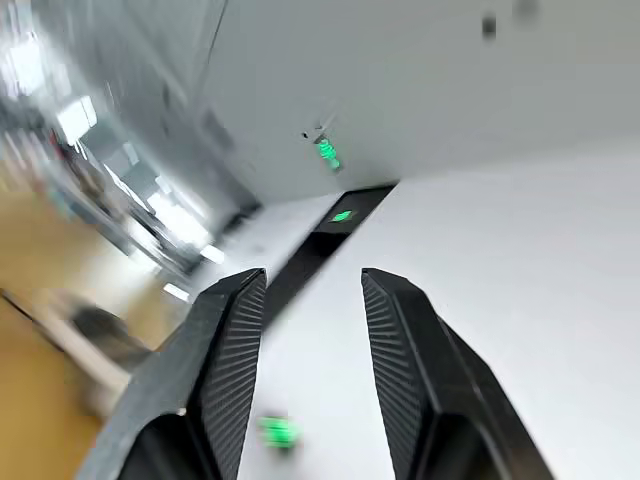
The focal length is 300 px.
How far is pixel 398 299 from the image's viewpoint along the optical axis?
0.07m

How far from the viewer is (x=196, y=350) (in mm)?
62

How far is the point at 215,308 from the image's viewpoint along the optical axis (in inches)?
2.85

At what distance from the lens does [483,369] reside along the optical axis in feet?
0.20

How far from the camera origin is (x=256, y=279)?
0.09 meters
